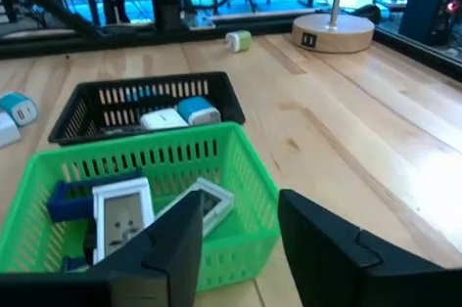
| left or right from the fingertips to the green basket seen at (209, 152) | Left. |
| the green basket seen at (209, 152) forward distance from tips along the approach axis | 14.1 centimetres. |
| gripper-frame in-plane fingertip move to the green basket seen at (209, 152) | 1.7 centimetres to the left, 3.2 centimetres down. |
